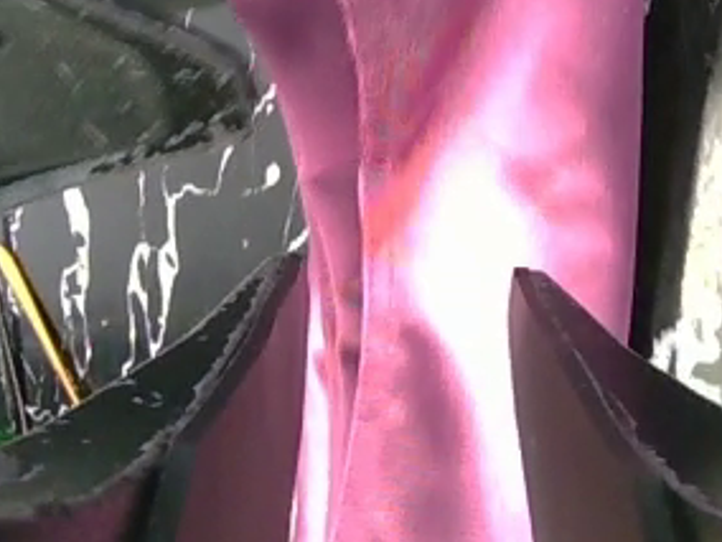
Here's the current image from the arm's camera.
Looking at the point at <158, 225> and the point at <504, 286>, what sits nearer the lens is the point at <504, 286>.
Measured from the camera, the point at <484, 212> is 0.192 m away.
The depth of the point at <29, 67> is 0.132 m.
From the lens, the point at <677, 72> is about 0.179 m away.
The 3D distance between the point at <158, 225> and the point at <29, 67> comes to 0.197 m.
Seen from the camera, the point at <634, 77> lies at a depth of 0.174 m.
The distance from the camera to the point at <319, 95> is 0.182 m.
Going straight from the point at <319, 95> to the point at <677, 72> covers 0.066 m.
